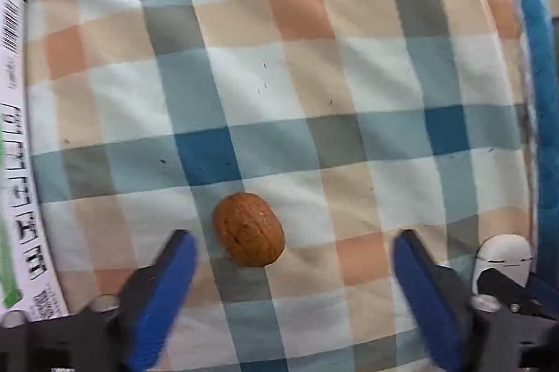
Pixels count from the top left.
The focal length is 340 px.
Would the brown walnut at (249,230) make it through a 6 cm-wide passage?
Yes.

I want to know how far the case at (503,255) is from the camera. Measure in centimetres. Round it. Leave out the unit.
19

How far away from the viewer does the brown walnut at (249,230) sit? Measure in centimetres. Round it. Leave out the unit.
16

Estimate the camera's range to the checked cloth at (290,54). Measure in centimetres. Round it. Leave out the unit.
17

